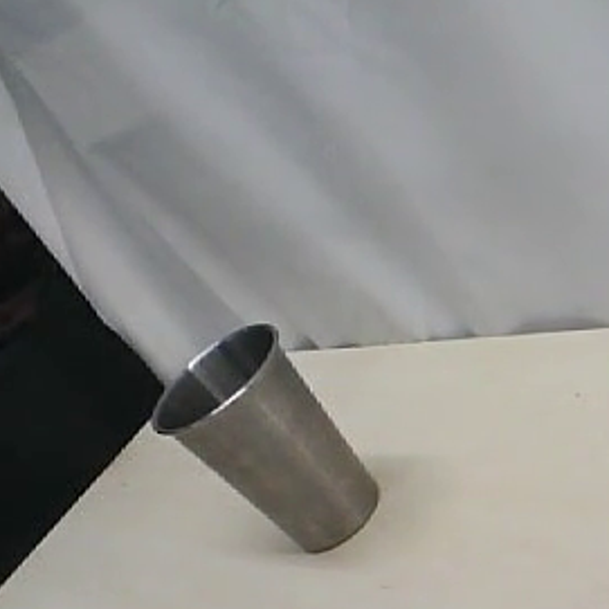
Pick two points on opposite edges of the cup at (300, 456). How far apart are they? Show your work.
Physical size ≈ 14.1 cm
Edge pixels: (194, 360), (367, 517)
Size in pixels = √((367 - 194)² + (517 - 360)²) = 234 px
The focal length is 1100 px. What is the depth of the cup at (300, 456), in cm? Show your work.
Depth = focal length × physical size / size in pixels = 1100 × 14.1 / 234 = 66.3 cm
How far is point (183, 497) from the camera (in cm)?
83.7
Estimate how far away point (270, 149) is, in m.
0.724
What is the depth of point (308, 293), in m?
0.833
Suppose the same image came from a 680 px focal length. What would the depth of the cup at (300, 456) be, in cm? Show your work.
Depth = focal length × physical size / size in pixels = 680 × 14.1 / 234 = 41.0 cm
